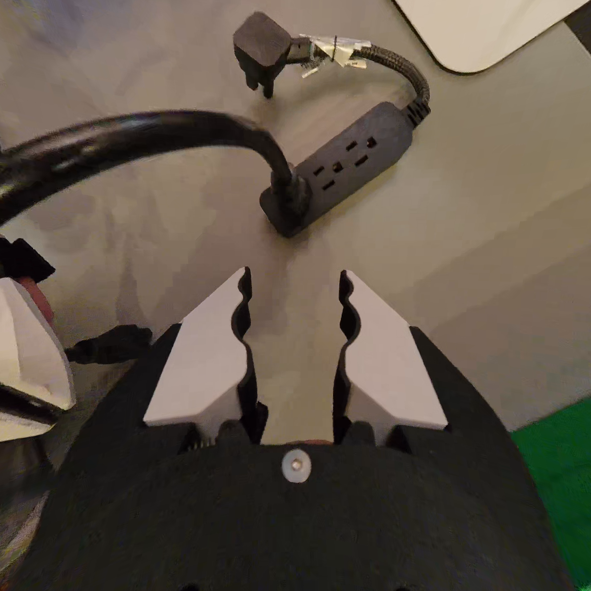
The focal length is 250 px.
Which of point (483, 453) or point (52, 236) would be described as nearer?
point (483, 453)

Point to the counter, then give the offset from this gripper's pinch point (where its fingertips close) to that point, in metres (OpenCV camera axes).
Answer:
(447, 255), offset (0.119, -0.016, 0.042)

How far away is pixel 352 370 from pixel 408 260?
0.153 meters

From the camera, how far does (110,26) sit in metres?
0.236

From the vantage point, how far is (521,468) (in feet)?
0.175

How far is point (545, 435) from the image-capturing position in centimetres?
17.0

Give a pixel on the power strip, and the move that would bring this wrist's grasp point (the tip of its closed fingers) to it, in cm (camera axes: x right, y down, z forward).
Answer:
(339,172), offset (3.2, -7.7, 3.2)

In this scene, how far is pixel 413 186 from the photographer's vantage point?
0.649 feet

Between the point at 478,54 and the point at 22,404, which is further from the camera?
the point at 478,54

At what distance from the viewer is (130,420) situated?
0.200ft

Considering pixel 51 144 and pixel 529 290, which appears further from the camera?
pixel 529 290

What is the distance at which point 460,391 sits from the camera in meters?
0.069

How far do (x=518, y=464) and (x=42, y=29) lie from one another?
1.528 feet

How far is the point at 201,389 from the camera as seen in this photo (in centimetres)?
6.9

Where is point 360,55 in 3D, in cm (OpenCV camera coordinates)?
(4.9, -18.1, 18.7)

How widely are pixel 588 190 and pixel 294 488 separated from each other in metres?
0.276

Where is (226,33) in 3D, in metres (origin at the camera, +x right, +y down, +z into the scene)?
(-0.061, -0.232, 0.220)

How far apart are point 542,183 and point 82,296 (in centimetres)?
40.2

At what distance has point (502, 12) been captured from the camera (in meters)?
0.184
